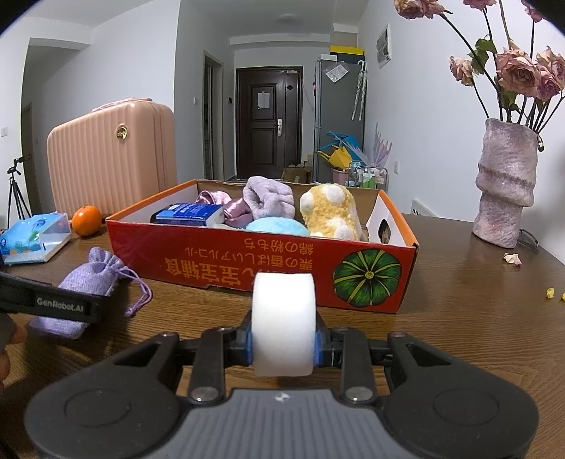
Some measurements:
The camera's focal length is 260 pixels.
- the spot at (296, 158) distance from viewpoint: 4.46 m
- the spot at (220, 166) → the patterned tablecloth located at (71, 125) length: Not in this picture
- white foam roll pixel: (283, 325)
- the spot at (152, 200) camera depth: 0.33 m
